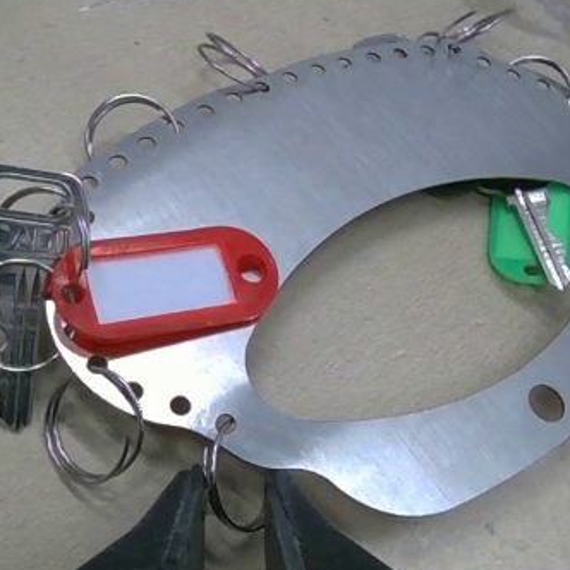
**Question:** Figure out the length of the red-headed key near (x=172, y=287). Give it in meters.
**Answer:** 0.047m

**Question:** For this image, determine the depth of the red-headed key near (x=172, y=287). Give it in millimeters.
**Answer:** 154mm

